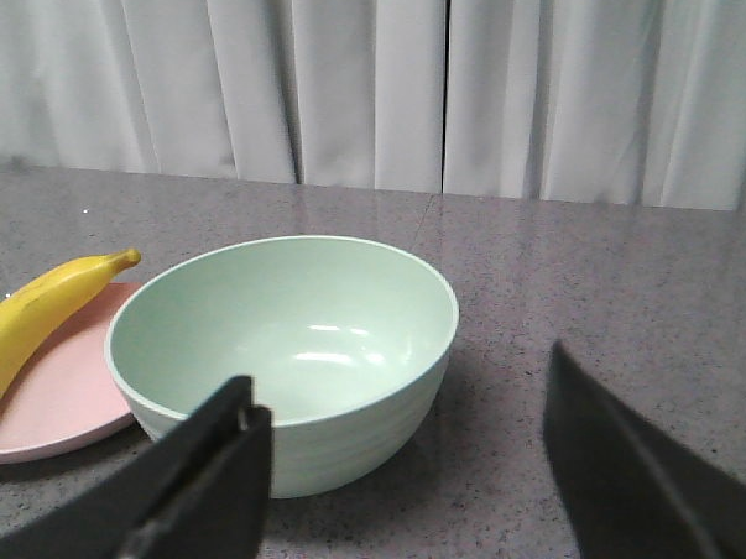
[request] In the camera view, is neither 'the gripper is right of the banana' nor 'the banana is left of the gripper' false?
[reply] Yes
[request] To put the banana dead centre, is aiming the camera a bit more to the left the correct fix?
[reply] Yes
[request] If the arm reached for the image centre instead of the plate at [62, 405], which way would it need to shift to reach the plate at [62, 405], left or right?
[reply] Left
